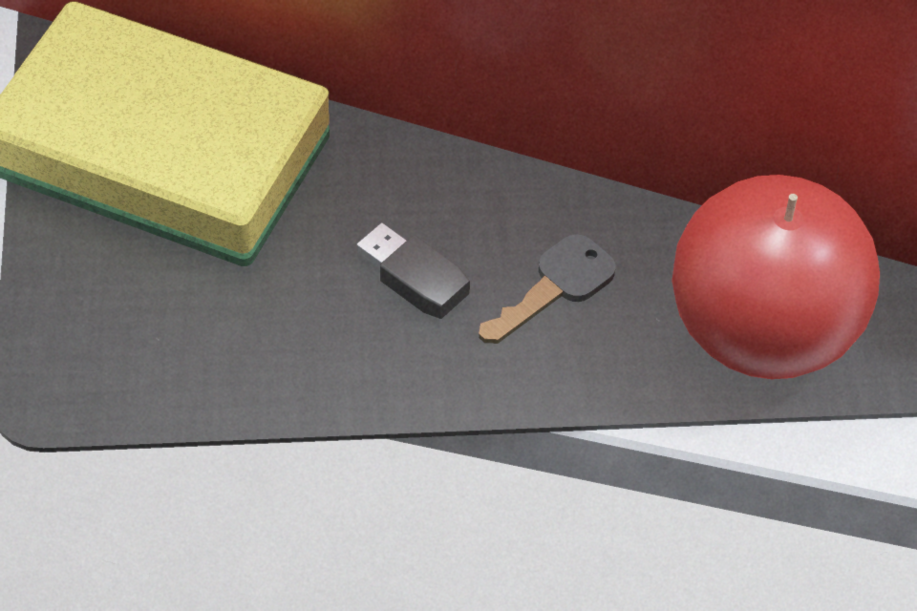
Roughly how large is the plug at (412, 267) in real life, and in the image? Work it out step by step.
Actual span ≈ 3.8 cm
Edge pixels: (367, 235), (459, 302)
Apparent span = √((459 - 367)² + (302 - 235)²) = 114 px
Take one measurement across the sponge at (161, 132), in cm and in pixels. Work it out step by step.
Actual span ≈ 10.0 cm
Edge pixels: (13, 78), (300, 183)
Apparent span = √((300 - 13)² + (183 - 78)²) = 306 px
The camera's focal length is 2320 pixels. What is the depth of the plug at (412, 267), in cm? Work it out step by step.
Depth = focal length · actual span / apparent span = 2320 · 3.8 / 114 = 77.3 cm
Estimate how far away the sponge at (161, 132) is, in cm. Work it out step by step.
Depth = focal length · actual span / apparent span = 2320 · 10.0 / 306 = 75.8 cm
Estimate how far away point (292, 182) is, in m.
0.756
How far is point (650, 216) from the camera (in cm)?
76.1
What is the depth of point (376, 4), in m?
0.742
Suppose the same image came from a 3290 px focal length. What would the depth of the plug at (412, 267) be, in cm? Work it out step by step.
Depth = focal length · actual span / apparent span = 3290 · 3.8 / 114 = 109.7 cm
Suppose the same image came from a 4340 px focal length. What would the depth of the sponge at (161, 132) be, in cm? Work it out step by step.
Depth = focal length · actual span / apparent span = 4340 · 10.0 / 306 = 141.8 cm
